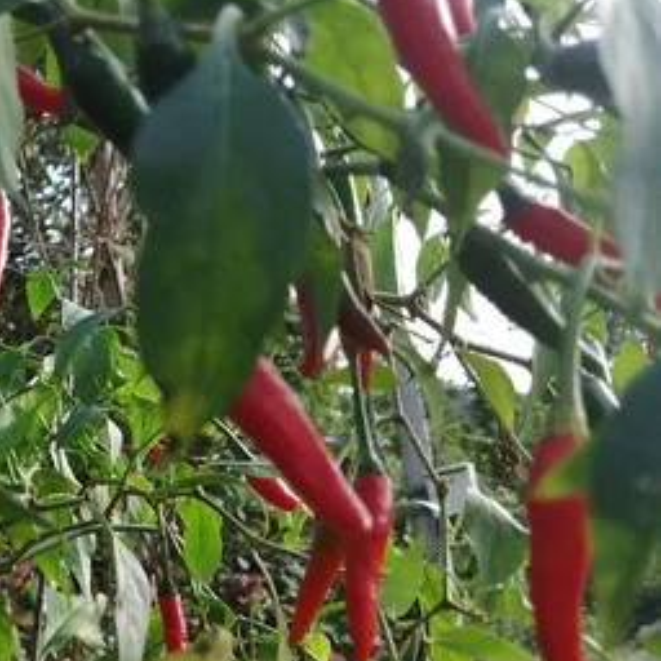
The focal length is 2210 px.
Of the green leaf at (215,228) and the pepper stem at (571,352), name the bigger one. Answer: the green leaf
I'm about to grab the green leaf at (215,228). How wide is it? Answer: around 3.0 centimetres
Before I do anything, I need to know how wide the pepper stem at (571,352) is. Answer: around 0.4 centimetres
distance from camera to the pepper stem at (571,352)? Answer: around 45.7 centimetres
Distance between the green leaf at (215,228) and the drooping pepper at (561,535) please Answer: around 11.4 centimetres
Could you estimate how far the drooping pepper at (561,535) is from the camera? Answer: around 46.7 centimetres
